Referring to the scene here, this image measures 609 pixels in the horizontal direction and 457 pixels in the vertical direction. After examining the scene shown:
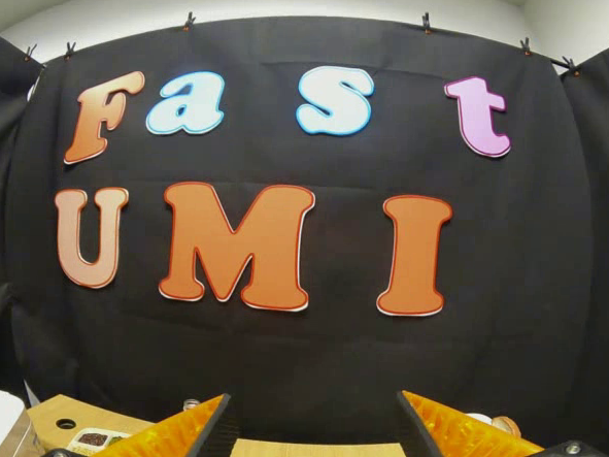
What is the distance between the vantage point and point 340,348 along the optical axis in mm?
686

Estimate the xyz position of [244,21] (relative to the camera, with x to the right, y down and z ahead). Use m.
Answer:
(-0.184, -0.718, 0.805)

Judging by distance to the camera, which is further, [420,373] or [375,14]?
[375,14]

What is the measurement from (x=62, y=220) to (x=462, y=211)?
1052 millimetres

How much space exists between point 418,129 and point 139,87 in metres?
0.769

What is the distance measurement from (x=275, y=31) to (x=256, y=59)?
13.7 centimetres

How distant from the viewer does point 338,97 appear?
0.748 metres

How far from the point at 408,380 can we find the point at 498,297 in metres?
0.309

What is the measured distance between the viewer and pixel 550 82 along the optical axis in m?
0.736

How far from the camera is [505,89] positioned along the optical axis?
746mm

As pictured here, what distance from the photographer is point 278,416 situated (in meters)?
0.676

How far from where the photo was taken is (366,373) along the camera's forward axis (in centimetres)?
67.5

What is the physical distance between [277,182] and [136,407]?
0.802m

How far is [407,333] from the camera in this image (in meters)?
0.680

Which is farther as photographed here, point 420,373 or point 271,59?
point 271,59

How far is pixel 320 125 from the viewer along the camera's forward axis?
0.742m

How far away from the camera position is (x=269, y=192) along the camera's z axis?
73.3 centimetres

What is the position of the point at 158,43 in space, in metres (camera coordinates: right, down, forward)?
(-0.451, -0.655, 0.795)

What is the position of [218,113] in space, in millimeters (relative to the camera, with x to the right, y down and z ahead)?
(-215, -329, 768)

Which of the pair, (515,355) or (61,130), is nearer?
(515,355)

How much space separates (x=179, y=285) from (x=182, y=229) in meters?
0.148
